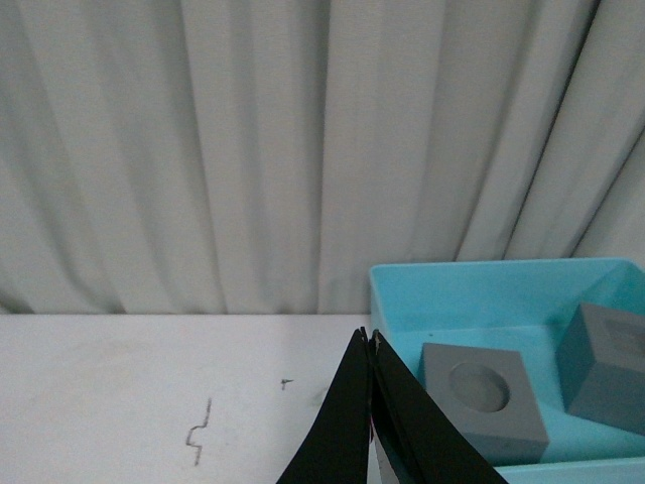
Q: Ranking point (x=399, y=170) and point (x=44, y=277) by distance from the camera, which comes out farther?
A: Point (x=44, y=277) is more distant.
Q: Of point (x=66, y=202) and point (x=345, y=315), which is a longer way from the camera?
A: Probably point (x=345, y=315).
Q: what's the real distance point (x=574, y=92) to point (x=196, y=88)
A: That's roughly 13.5 inches.
